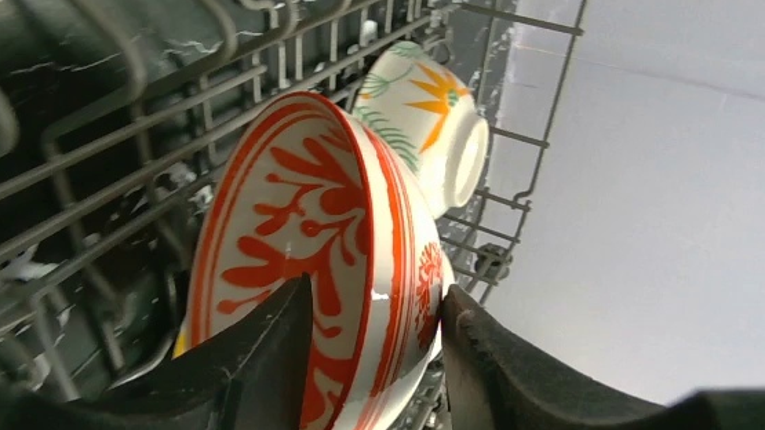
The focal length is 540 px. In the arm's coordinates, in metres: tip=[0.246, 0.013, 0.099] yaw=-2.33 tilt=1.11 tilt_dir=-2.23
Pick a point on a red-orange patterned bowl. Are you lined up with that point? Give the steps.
Red-orange patterned bowl: at (314, 197)
Spot straight below the gripper: (140, 193)
Error right in the image ≈ 0.028 m
Error up in the image ≈ -0.005 m
Image right, in the arm's axes = (cos(yaw), sin(yaw)) = (cos(-2.33), sin(-2.33)) = (-0.688, -0.725)
Image up, in the arm's axes = (-sin(yaw), cos(yaw)) = (0.725, -0.688)
Move = error right × image right + error up × image up = 0.028 × (-0.688, -0.725) + (-0.005) × (0.725, -0.688) = (-0.023, -0.017) m
Target = tip + move = (0.246, 0.013) + (-0.023, -0.017) = (0.223, -0.004) m
Length of the move = √((-0.023)² + (-0.017)²) = 0.029 m
Lined up (within 0.02 m)? 0.029 ≥ 0.02, so no
